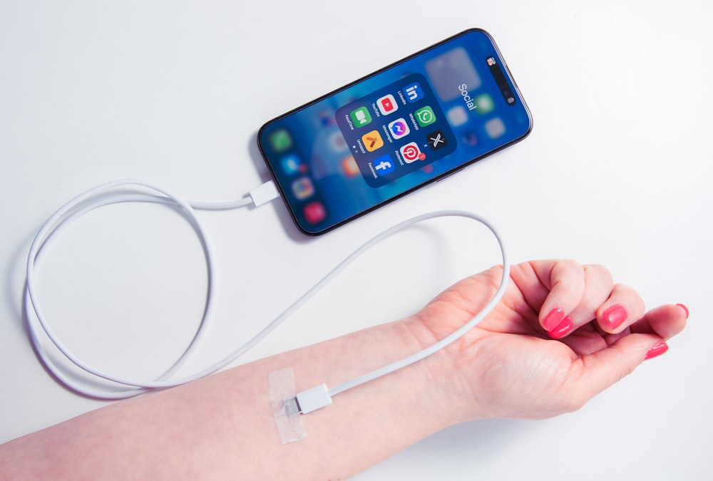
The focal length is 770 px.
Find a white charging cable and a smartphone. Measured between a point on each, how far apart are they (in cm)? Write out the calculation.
White charging cable: pixel (189, 211), depth ≈ 42.6 cm
Smartphone: pixel (394, 131), depth ≈ 44.3 cm
Offset in the image plane ≈ 12.4 cm
Depth offset = 44.3 - 42.6 = 1.7 cm
Total distance = sqrt(offset in the image plane^2 + depth offset^2) = sqrt(12.4^2 + 1.7^2) = 12.5 cm
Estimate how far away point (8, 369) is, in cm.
41.6
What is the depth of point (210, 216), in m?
0.435
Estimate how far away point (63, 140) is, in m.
0.432
